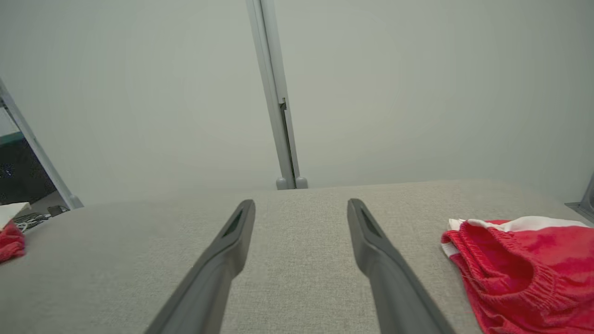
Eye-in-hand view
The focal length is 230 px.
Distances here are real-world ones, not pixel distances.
distance from the spot at (358, 99) to the spot at (121, 89)? Answer in a sentence. I'd say 77.3 cm.
Compared to the spot at (358, 99), how much farther from the lens is the spot at (164, 193)? Answer in a sentence. The spot at (164, 193) is 24.2 cm farther back.
Give me the depth of the spot at (153, 232). Answer in a sentence. Its depth is about 38.1 cm.
Determine the distance from the spot at (308, 40) to the spot at (191, 124). Tell me briefly. Close to 45.7 cm.
Tell me the distance from the camera to the spot at (121, 89). Tell me briefly. 74.4 cm, roughly.
Is the spot at (308, 40) more remote from the camera than the spot at (191, 124)? Reply YES or NO. NO
How far away does the spot at (137, 25) sit from the point where this was shot? Answer in a sentence. It's about 65.1 cm away.
